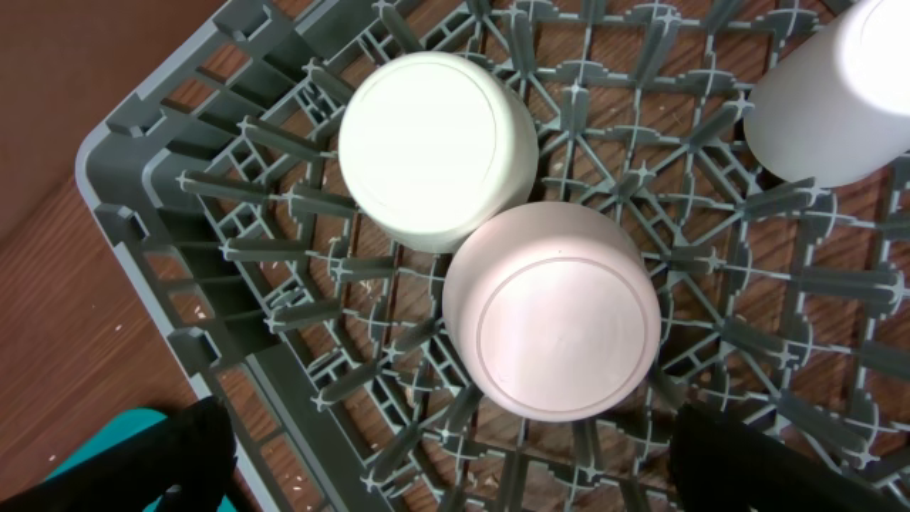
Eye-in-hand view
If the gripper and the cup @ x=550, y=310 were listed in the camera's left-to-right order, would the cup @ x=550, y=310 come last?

yes

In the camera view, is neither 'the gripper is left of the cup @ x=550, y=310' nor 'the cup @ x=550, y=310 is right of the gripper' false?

yes

